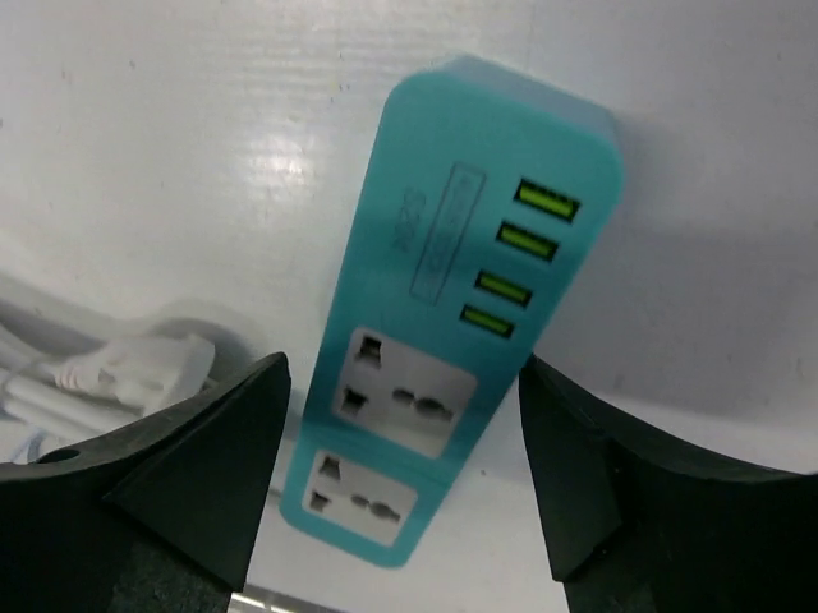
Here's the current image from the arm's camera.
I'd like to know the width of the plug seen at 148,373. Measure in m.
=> 0.023 metres
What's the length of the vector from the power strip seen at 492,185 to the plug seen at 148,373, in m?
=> 0.128 metres
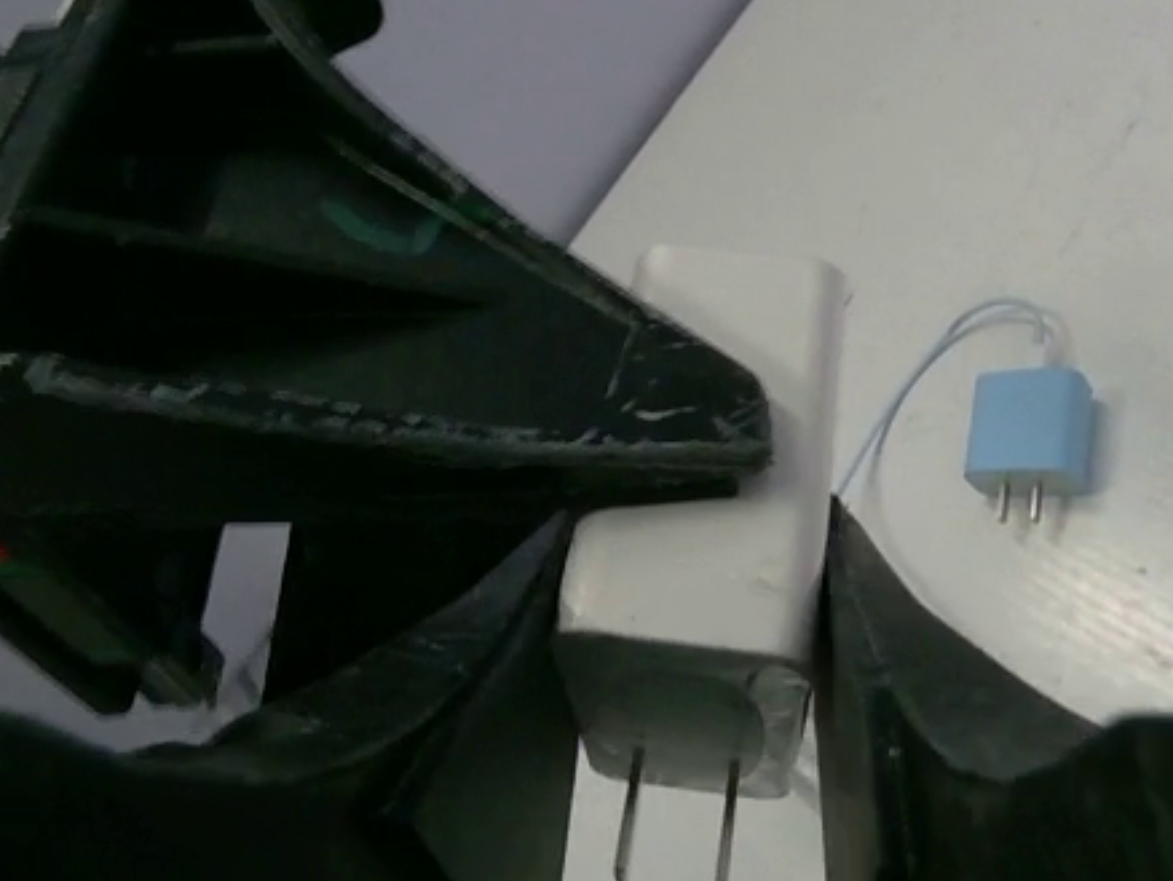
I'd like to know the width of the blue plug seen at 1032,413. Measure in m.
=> 0.045 metres
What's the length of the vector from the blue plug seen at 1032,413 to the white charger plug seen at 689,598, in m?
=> 0.303 metres
